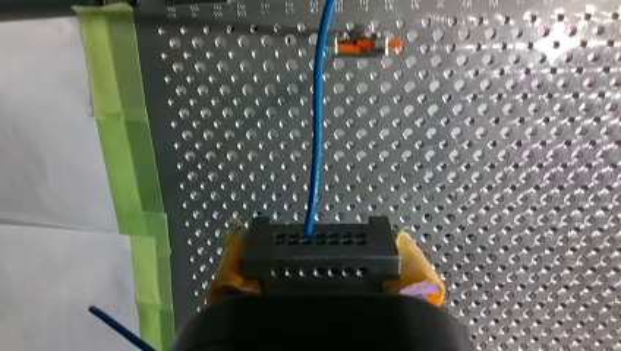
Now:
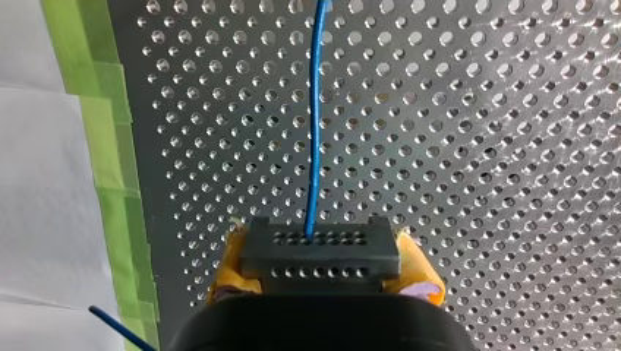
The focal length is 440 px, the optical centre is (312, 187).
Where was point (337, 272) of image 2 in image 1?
moved
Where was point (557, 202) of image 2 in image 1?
[501, 312]
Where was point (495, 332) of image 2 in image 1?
out of view
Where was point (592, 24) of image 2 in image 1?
[508, 188]
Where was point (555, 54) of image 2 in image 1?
[485, 207]
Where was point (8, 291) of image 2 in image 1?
out of view
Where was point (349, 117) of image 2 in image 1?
hidden
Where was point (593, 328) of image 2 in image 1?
out of view
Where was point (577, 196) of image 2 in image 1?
[516, 307]
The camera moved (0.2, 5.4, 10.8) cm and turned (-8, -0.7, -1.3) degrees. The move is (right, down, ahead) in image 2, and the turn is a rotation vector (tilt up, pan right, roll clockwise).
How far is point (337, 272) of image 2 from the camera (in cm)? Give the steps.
In image 1: it moved, so can't triangulate
Depth ≈ 12.6 cm
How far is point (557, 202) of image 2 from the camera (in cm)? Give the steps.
In image 1: (501, 312)
Lens distortion: small
Corrected for the turn = (501, 312) rotated by (8, 0.7, 1.3) degrees = (500, 252)
Disparity in x = 500 - 557 = -57 px
Pixels from centre = 500 - 312 = 188 px
Depth = (focal length * move right - pixels from centre * move ahead) / disparity = (440 * 0.2 - 188 * 10.8) / (-57) = (88 - 2030.4) / (-57) = -1942.4 / (-57) = 34.1 cm
